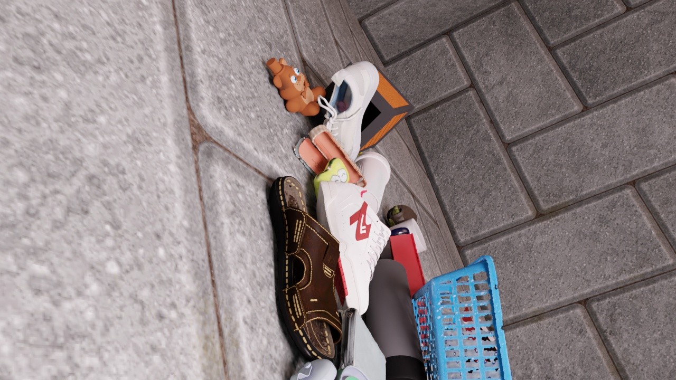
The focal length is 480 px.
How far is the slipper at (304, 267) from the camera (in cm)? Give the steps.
Opposite edges: (294, 177), (311, 360)
Actual span parallel to the image plane ≈ 23.0 cm
Span in the image = sqrt((311 - 294)^2 + (360 - 177)^2) = 184 px
Distance from the camera = focal length * actual span / span in the image = 480 * 23.0 / 184 = 60.0 cm
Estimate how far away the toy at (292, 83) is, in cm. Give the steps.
Opposite edges: (266, 65), (317, 102)
Actual span parallel to the image plane ≈ 11.7 cm
Span in the image = sqrt((317 - 266)^2 + (102 - 65)^2) = 63 px
Distance from the camera = focal length * actual span / span in the image = 480 * 11.7 / 63 = 89.1 cm
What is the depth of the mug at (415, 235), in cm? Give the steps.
Opposite edges: (396, 224), (426, 250)
Actual span parallel to the image plane ≈ 9.0 cm
Span in the image = sqrt((426 - 396)^2 + (250 - 224)^2) = 40 px
Distance from the camera = focal length * actual span / span in the image = 480 * 9.0 / 40 = 108.0 cm
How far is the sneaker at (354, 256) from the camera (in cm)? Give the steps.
Opposite edges: (331, 181), (363, 314)
Actual span parallel to the image plane ≈ 20.8 cm
Span in the image = sqrt((363 - 331)^2 + (314 - 181)^2) = 137 px
Distance from the camera = focal length * actual span / span in the image = 480 * 20.8 / 137 = 72.9 cm
